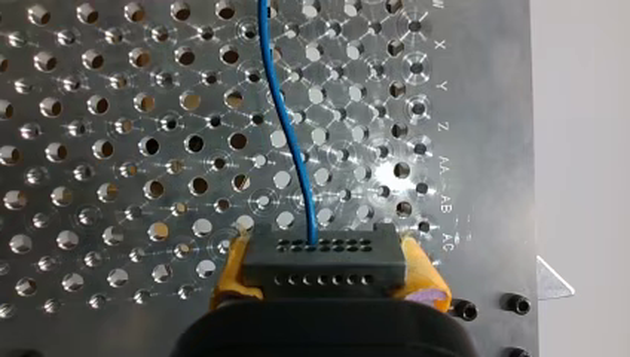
The spot at pixel (590,142) is at a depth of 25.1 centimetres.
Comparing how far the spot at pixel (63,167) and the spot at pixel (554,290) are from the camera, the nearer is the spot at pixel (63,167).
The camera's distance to the spot at pixel (238,229) comes out to 21.6 centimetres.
In camera coordinates, the spot at pixel (9,58) has a depth of 19.6 centimetres.
The counter at (112,149) lies at a distance from the spot at pixel (63,167) of about 2.3 centimetres.
From where the picture was taken, the counter at (112,149) is about 20.5 centimetres away.
